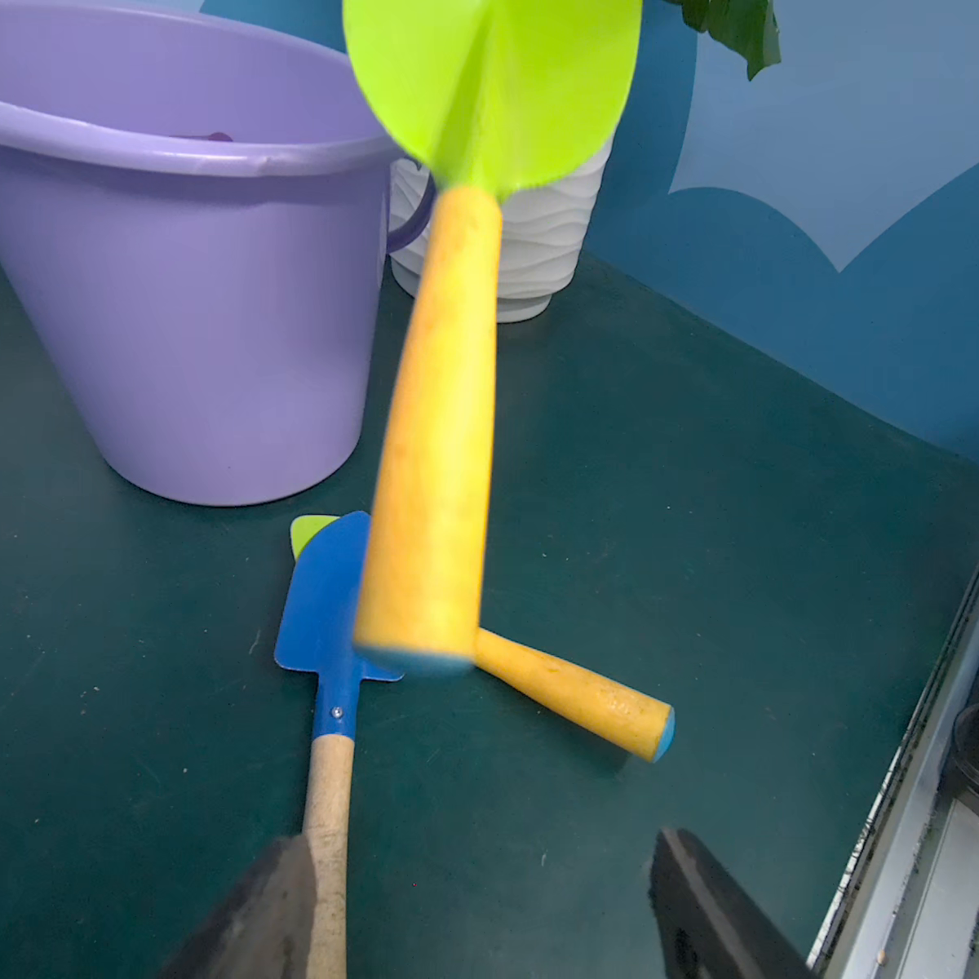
the plant pot at (547, 212) or the green blade at (459, 66) nearest fingertips: the green blade
